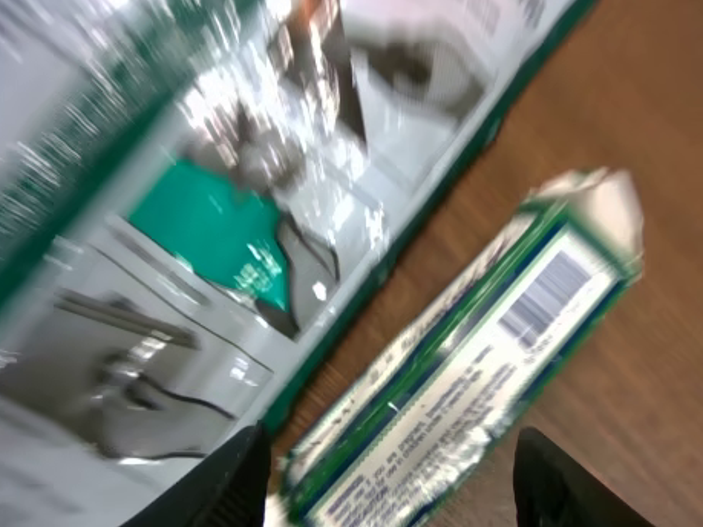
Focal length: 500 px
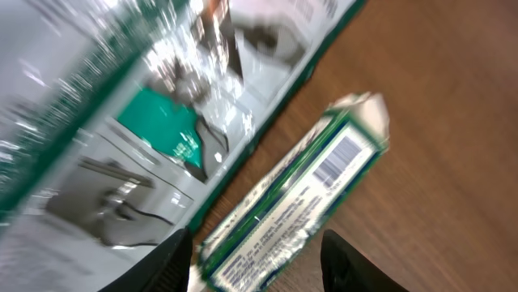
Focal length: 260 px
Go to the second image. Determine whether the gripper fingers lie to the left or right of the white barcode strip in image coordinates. left
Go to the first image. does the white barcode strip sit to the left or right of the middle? right
